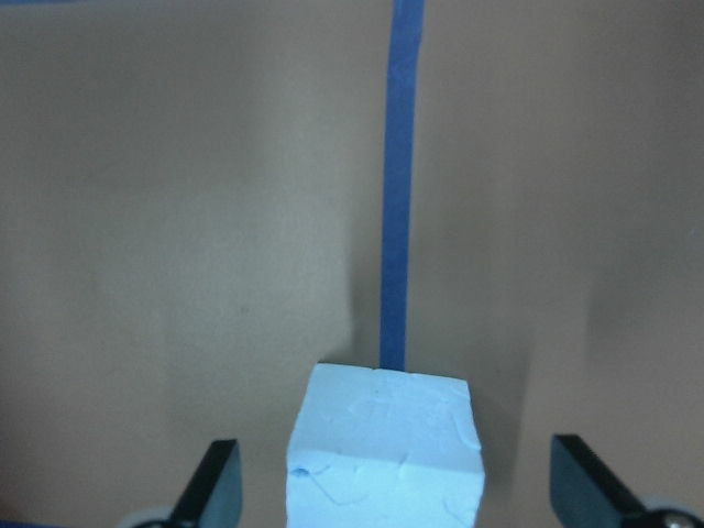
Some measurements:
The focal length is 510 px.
distance pixel (351, 160) to pixel (318, 378) (cm)	8
pixel (546, 510) range from camera (cm)	21
true distance pixel (546, 510) to pixel (658, 438) (cm)	5
pixel (351, 160) distance from viewpoint (cm)	19
